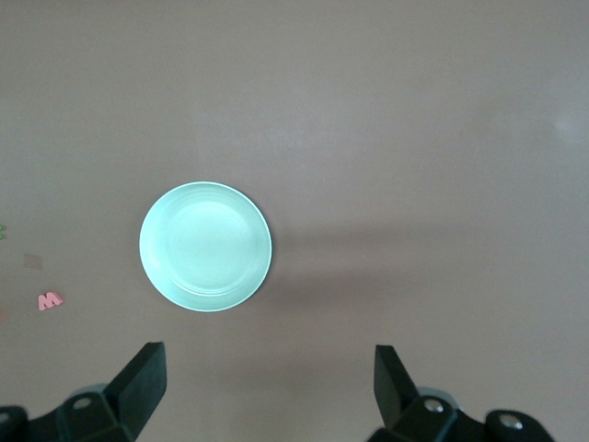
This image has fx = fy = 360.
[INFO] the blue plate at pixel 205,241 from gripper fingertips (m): 0.41
